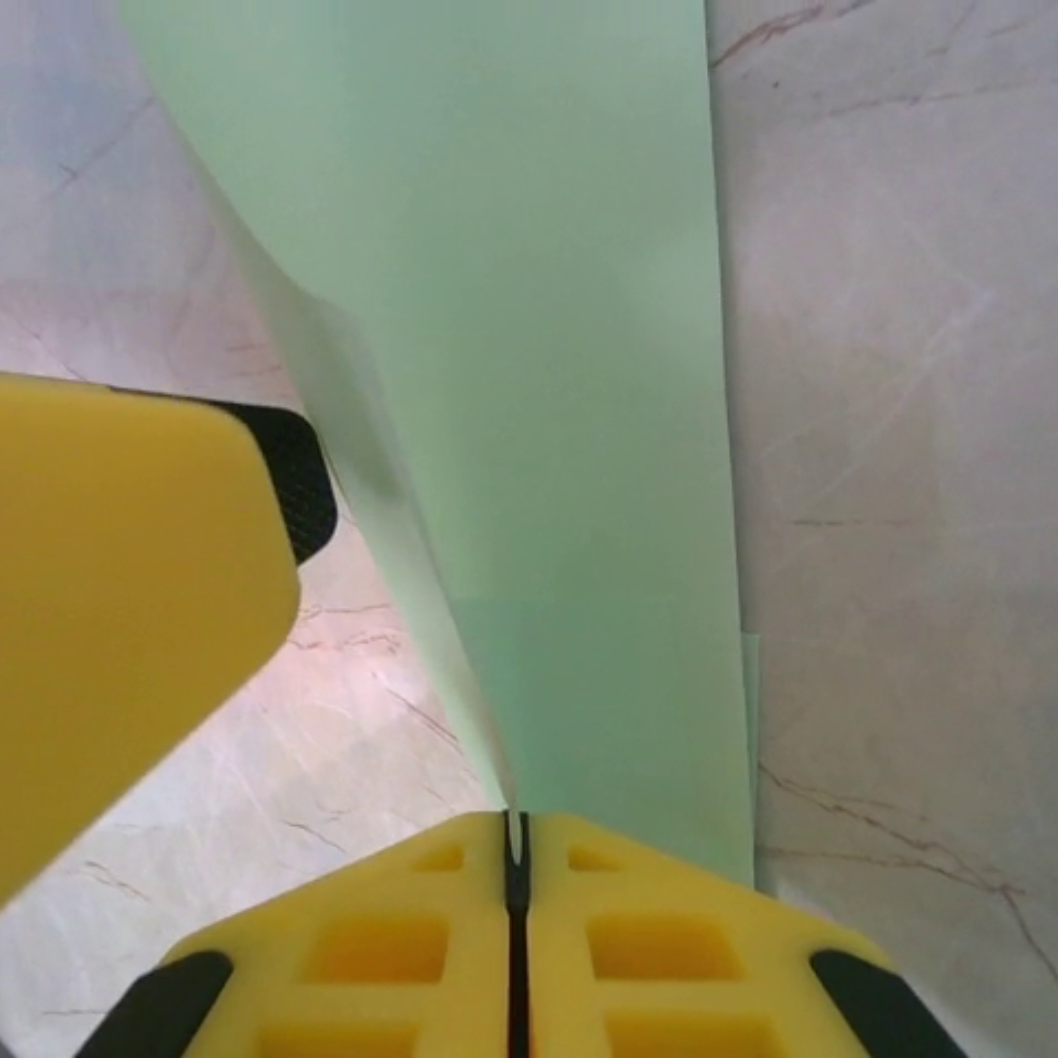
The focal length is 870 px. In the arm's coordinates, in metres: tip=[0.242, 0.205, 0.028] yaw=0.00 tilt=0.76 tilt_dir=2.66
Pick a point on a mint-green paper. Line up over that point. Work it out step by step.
Mint-green paper: at (463, 197)
Spot straight below the gripper: (616, 798)
Gap right in the image ≈ -0.022 m
Gap up in the image ≈ 0.075 m
Image right, in the arm's axes = (cos(yaw), sin(yaw)) = (cos(0.00), sin(0.00)) = (1.000, 0.000)
Image up, in the arm's axes = (-sin(yaw), cos(yaw)) = (0.000, 1.000)
Move = gap right · image right + gap up · image up = -0.022 · (1.000, 0.000) + 0.075 · (0.000, 1.000) = (-0.022, 0.075) m
New position = tip + move = (0.242, 0.205) + (-0.022, 0.075) = (0.220, 0.280) m
Distance to move = √((-0.022)² + 0.075²) = 0.078 m
Lined up before moving (within 0.02 m)? 0.078 ≥ 0.02, so no
